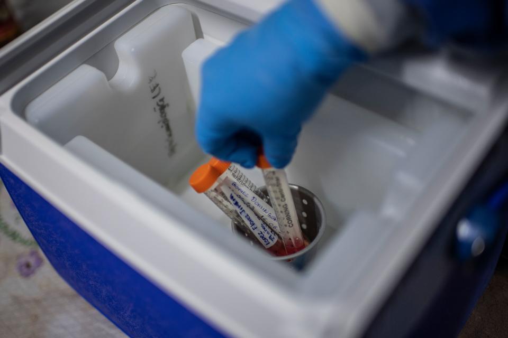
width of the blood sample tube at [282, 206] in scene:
0.018 m
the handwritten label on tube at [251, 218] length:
0.071 m
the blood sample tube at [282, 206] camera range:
0.690 m
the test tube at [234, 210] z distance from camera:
0.719 m
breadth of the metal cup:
0.073 m
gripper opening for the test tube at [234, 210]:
0.017 m
